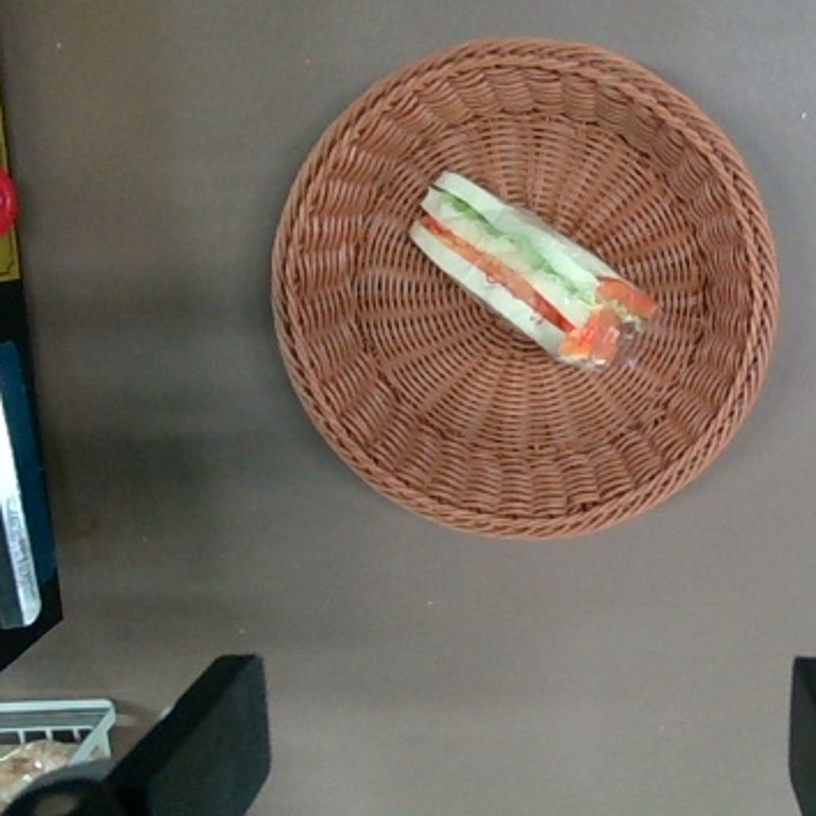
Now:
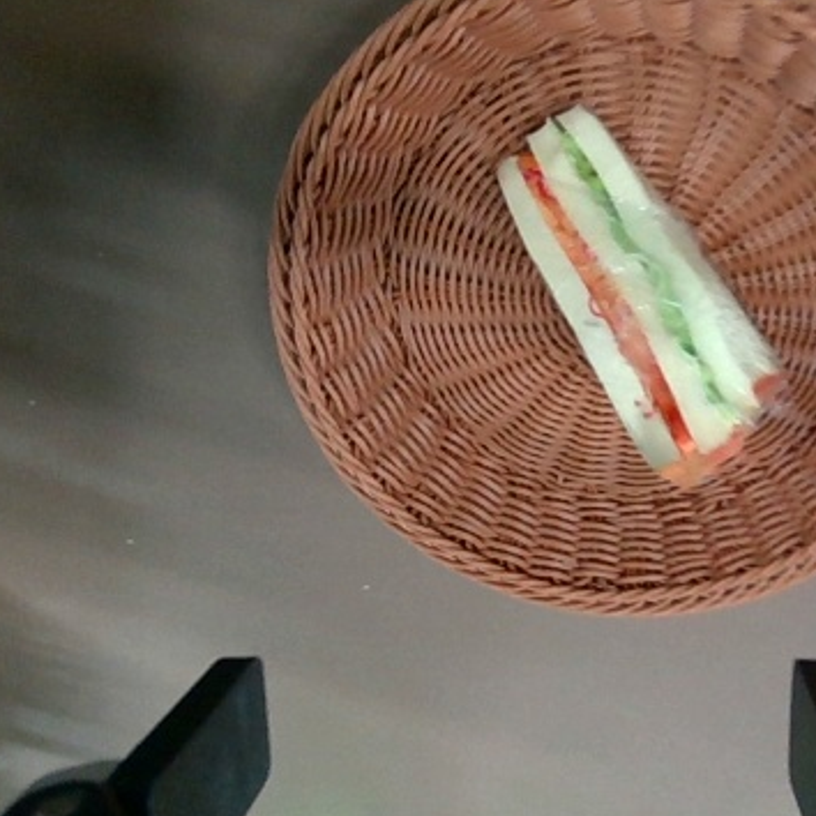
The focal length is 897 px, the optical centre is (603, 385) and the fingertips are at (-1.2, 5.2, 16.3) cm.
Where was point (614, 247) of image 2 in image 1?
[489, 238]
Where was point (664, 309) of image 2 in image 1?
[530, 258]
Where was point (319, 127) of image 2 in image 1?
[285, 241]
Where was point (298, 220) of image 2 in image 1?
[290, 308]
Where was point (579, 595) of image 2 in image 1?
[575, 519]
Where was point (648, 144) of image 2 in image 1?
[500, 180]
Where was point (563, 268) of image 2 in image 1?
[465, 267]
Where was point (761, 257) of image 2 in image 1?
[604, 227]
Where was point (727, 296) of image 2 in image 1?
[576, 246]
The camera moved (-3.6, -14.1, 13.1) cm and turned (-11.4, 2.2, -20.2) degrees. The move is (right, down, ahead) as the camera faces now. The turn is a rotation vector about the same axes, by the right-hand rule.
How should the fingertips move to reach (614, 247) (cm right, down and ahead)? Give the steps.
Match in image 1: (489, 238)
Lens distortion: small
With the camera's turn undone = (489, 238) rotated by (11.4, -2.2, 20.2) degrees = (541, 9)
Disparity in y = 9 - 247 = -238 px
Pixels from centre = 9 - 385 = -376 px
Depth = (focal length * move down - pixels from centre * move ahead) / disparity = (897 * (-14.1) - (-376) * 13.1) / (-238) = (-12647.7 - (-4925.6)) / (-238) = -7722.1 / (-238) = 32.4 cm
Right of the camera = (x - centre x) * depth / focal length = (614 - 603) * 32.4 / 897 = 0.4 cm
Down from the camera = (y - centre y) * depth / focal length = (247 - 385) * 32.4 / 897 = -5.0 cm
From the fingertips = (right, down, depth) - fingertips = (0.4, -5.0, 32.4) - (-1.2, 5.2, 16.3) = (1.6, -10.2, 16.1) cm
Would closing now pinch that exact spot? no
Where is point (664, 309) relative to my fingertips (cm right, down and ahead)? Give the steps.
Match in image 1: (530, 258)
Lens distortion: small
With the camera's turn undone = (530, 258) rotated by (11.4, -2.2, 20.2) degrees = (575, 46)
Disparity in y = 46 - 309 = -263 px
Pixels from centre = 46 - 385 = -339 px
Depth = (focal length * move down - pixels from centre * move ahead) / disparity = (897 * (-14.1) - (-339) * 13.1) / (-263) = (-12647.7 - (-4440.9)) / (-263) = -8206.8 / (-263) = 31.2 cm
Right of the camera = (x - centre x) * depth / focal length = (664 - 603) * 31.2 / 897 = 2.1 cm
Down from the camera = (y - centre y) * depth / focal length = (309 - 385) * 31.2 / 897 = -2.6 cm
From the fingertips = (right, down, depth) - fingertips = (2.1, -2.6, 31.2) - (-1.2, 5.2, 16.3) = (3.3, -7.8, 14.9) cm
Would closing now pinch that exact spot? no
